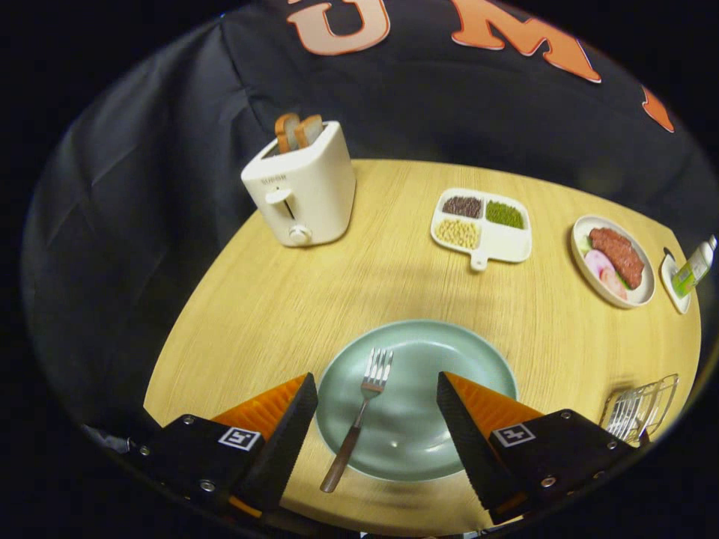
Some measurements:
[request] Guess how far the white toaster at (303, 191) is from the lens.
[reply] 31.8 cm
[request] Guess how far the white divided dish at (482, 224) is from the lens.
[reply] 37.2 cm
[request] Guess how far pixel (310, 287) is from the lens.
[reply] 37.1 cm
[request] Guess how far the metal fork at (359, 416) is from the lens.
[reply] 20.7 cm
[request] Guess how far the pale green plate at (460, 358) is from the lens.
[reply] 24.2 cm
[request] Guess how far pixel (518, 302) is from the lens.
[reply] 28.1 cm
